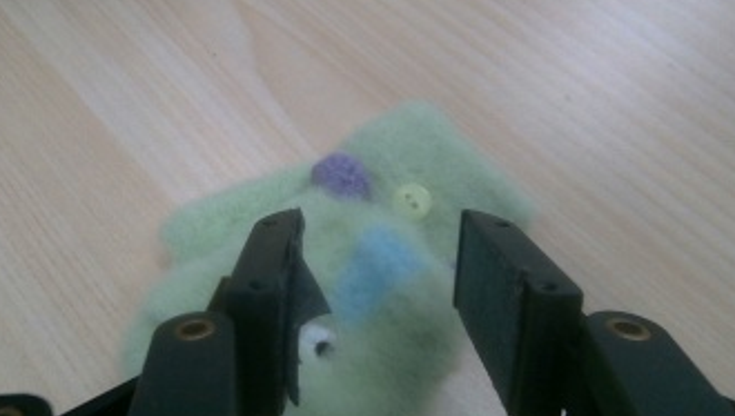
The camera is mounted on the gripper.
Depth order question: does point (426, 410) come after point (571, 194) going away from the camera? Yes or no?
no

Depth to point (406, 92), please. Report lengths in millimetres.
174 mm

Could you estimate how far point (174, 145) is from the camera? Report lengths in millimetres.
154 mm

quick q: point (96, 248) under 70 mm from the cam? Yes or no?
no

Estimate the camera's range to point (520, 45). Report lengths in millimetres.
191 mm

I want to know how far point (299, 112) is from the camera. Report lengths in millimetres.
165 mm

